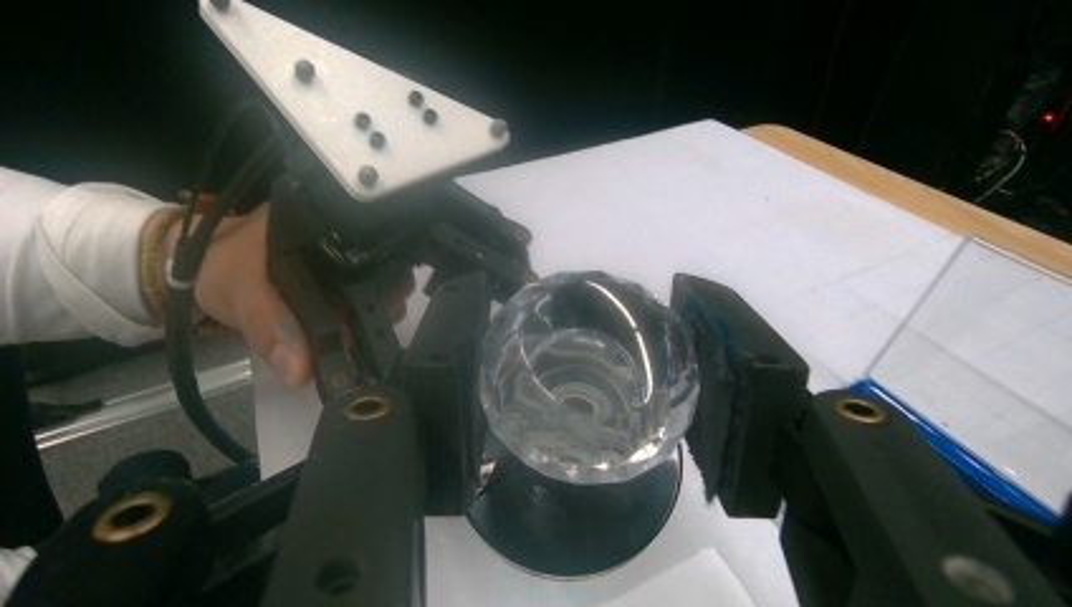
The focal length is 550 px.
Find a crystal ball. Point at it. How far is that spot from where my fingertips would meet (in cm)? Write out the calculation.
Where the fingertips would meet: at (578, 335), depth ≈ 11.2 cm
Crystal ball: at (585, 360), depth ≈ 8.6 cm
Ahead = object depth - fingertip depth = 8.6 - 11.2 = -2.6 cm
Right of the fingertips ≈ -0.1 cm
Down from the fingertips ≈ 0.2 cm
Total distance = √(ahead² + right² + down²) = √((-2.6)² + (-0.1)² + 0.2²) = 2.6 cm
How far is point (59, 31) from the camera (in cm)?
80.4
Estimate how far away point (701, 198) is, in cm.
46.8
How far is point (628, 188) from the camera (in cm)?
48.4
